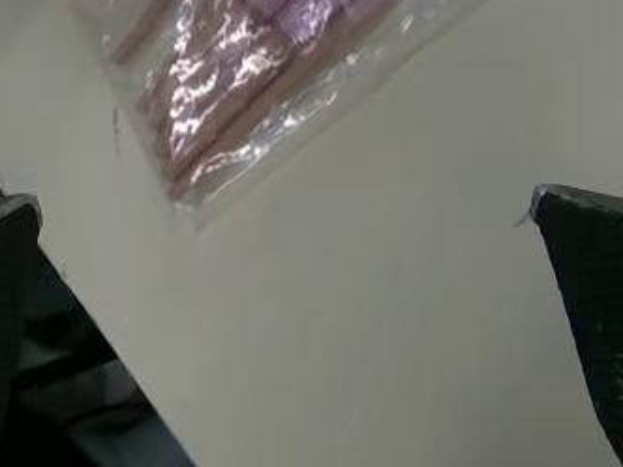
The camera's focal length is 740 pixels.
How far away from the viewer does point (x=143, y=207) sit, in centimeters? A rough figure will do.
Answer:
The depth is 20 centimeters.
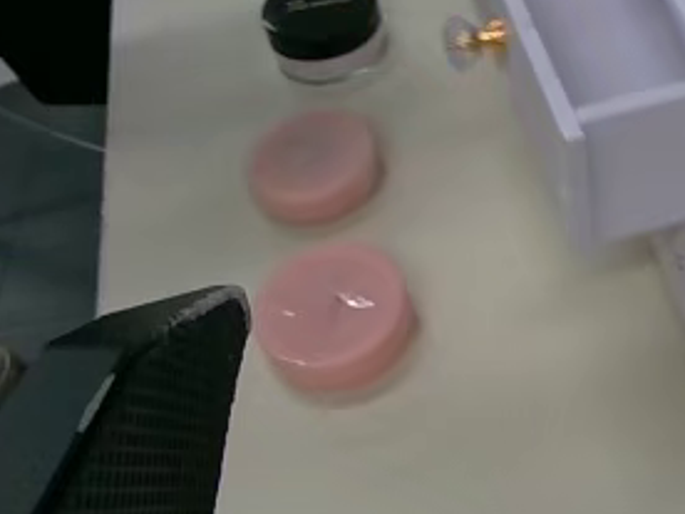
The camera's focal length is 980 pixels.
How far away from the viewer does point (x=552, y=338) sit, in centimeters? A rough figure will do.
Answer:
The depth is 32 centimeters.
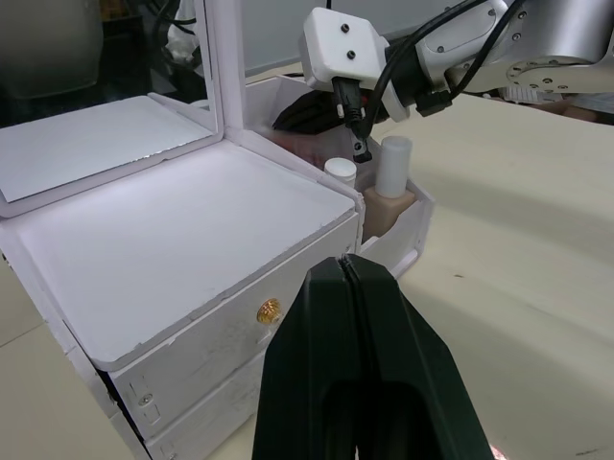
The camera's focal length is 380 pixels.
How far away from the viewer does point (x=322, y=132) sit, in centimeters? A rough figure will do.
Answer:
The depth is 33 centimeters.
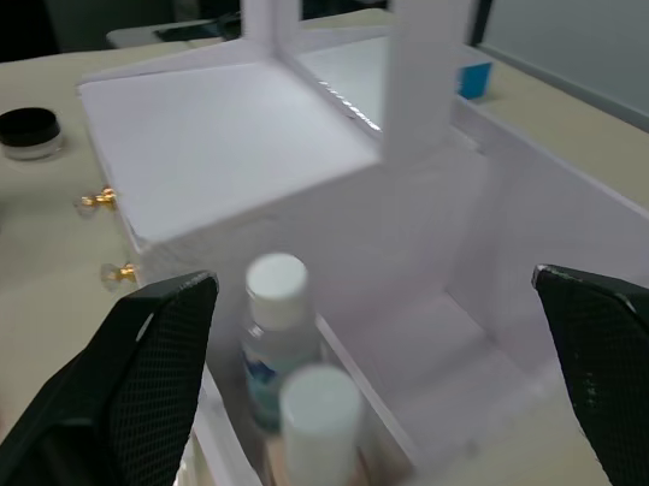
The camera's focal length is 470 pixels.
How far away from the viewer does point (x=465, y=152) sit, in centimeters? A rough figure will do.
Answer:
The depth is 24 centimeters.
